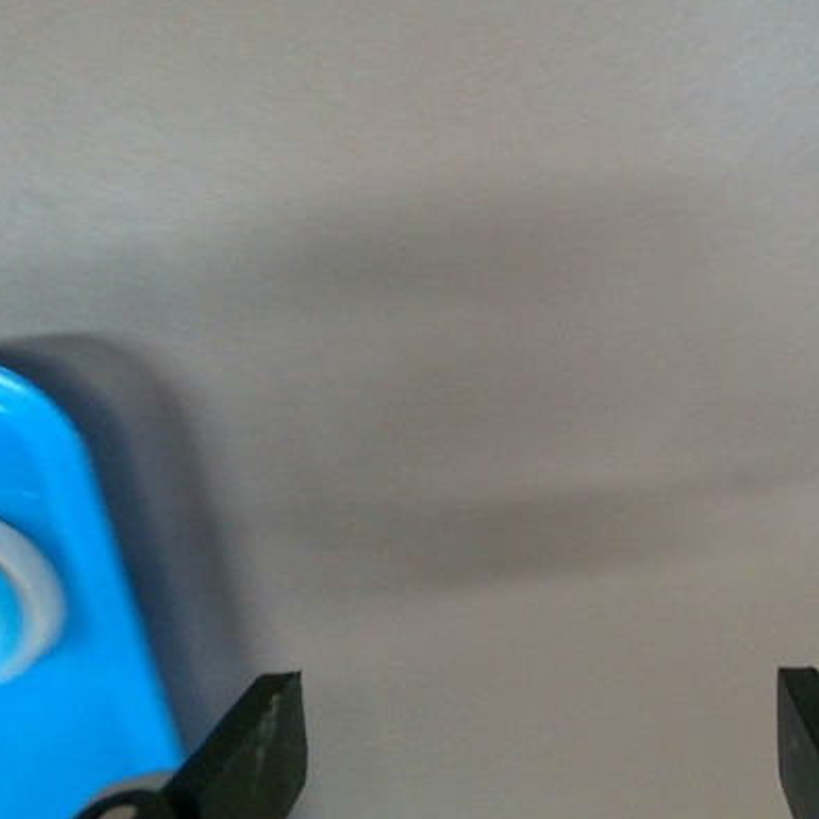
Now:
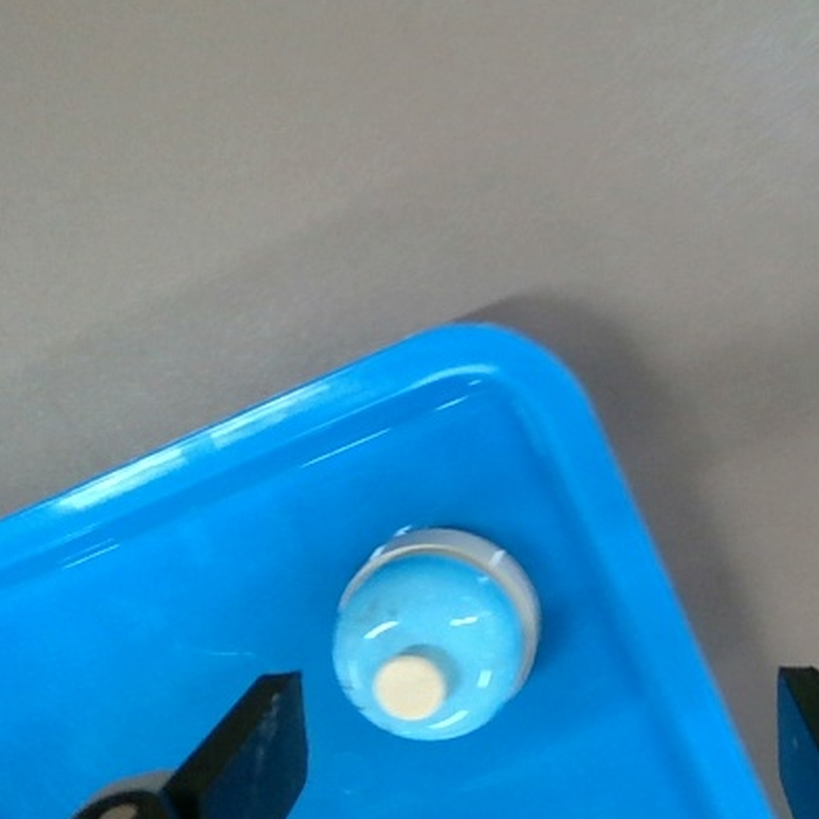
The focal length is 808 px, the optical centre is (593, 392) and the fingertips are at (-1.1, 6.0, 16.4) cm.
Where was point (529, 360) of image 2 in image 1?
[29, 404]
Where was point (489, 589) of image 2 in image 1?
out of view
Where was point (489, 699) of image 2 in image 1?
out of view
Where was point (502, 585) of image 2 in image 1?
[10, 577]
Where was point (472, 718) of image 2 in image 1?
out of view
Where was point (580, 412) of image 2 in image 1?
[75, 457]
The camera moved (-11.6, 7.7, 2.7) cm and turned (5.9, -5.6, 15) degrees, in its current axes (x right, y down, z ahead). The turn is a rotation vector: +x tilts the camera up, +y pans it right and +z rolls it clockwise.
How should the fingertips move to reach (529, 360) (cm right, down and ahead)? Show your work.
Same point in image 1: (29, 404)
Lens distortion: small
Corrected for the turn = (29, 404) rotated by (-5.9, 5.6, -15) degrees = (162, 613)
Parallax in x = 162 − 529 = -367 px
Pixels from centre = 162 − 593 = -431 px
Depth = (focal length × move right − pixels from centre × move ahead) / parallax = (808 × (-11.6) − (-431) × 2.7) / (-367) = (-9372.8 − (-1163.7)) / (-367) = -8209.1 / (-367) = 22.4 cm
Right of the camera = (x − centre x) × depth / focal length = (529 − 593) × 22.4 / 808 = -1.8 cm
Down from the camera = (y − centre y) × depth / focal length = (360 − 392) × 22.4 / 808 = -0.9 cm
Offset = (right, down, depth) − fingertips = (-1.8, -0.9, 22.4) − (-1.1, 6.0, 16.4) = (-0.7, -6.9, 6.0) cm
Would closing now pinch that exact spot? no
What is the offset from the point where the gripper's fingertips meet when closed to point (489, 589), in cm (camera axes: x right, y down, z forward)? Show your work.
Same point in image 1: out of view, so can't triangulate
Depth ≈ 24.3 cm
Right of the camera = (x − centre x) × depth / focal length = (489 − 593) × 24.3 / 808 = -3.1 cm
Down from the camera = (y − centre y) × depth / focal length = (589 − 392) × 24.3 / 808 = 5.9 cm
Offset = (right, down, depth) − fingertips = (-3.1, 5.9, 24.3) − (-1.1, 6.0, 16.4) = (-2.0, -0.1, 7.9) cm
Would closing now pinch that exact spot? no
